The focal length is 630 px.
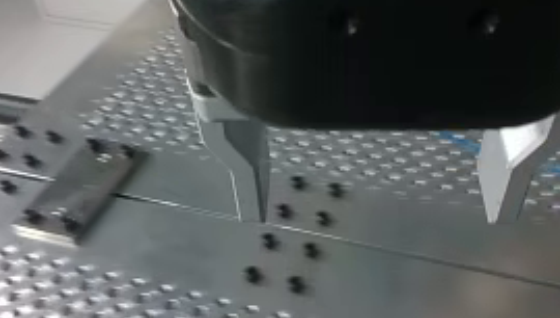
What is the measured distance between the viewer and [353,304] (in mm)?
394

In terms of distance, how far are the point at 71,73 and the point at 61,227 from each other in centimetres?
20.5

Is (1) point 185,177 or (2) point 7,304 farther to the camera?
(1) point 185,177

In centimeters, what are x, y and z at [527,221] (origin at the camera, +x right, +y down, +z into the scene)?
(17.5, 4.4, 43.2)

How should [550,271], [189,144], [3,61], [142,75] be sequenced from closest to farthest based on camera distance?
[550,271] → [189,144] → [142,75] → [3,61]

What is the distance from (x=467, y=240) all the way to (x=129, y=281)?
0.228 metres

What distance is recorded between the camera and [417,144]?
19.68 inches

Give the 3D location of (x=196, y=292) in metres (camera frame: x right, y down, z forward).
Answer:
(-0.054, 0.086, 0.411)

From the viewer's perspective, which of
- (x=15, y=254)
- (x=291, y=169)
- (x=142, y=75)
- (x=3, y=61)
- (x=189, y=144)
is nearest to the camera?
(x=15, y=254)

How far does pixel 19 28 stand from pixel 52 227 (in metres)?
1.736

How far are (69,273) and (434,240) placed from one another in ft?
0.808

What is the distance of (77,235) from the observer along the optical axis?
45.1 cm

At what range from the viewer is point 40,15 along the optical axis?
205.3 cm

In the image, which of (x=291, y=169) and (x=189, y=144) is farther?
(x=189, y=144)

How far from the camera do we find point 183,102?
56.4 cm

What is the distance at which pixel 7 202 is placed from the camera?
1.594ft

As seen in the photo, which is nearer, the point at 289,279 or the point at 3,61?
the point at 289,279

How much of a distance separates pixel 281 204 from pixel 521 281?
174 millimetres

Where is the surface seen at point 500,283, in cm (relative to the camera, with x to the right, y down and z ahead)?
(14.2, 8.0, 39.6)

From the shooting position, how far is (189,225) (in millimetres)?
454

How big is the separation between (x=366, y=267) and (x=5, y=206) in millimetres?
270

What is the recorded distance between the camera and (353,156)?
19.46 inches

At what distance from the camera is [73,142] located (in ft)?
1.745
